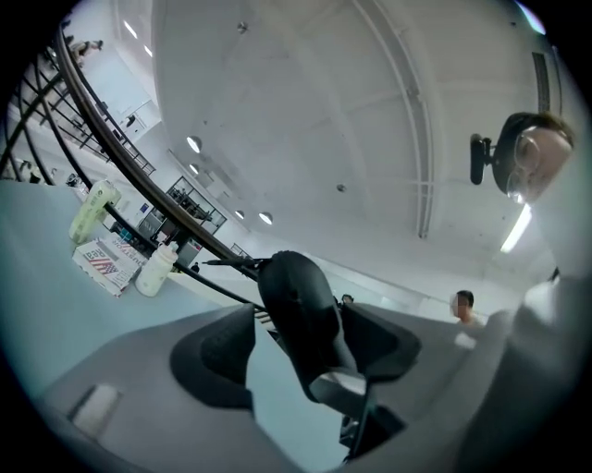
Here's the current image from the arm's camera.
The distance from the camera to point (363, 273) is 3.06 m.
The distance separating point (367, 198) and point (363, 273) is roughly 1.82 m.
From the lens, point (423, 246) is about 2.58 m away.
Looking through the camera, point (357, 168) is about 2.68 m away.
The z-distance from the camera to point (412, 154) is 1.76 m.
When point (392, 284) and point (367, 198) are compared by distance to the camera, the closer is point (392, 284).
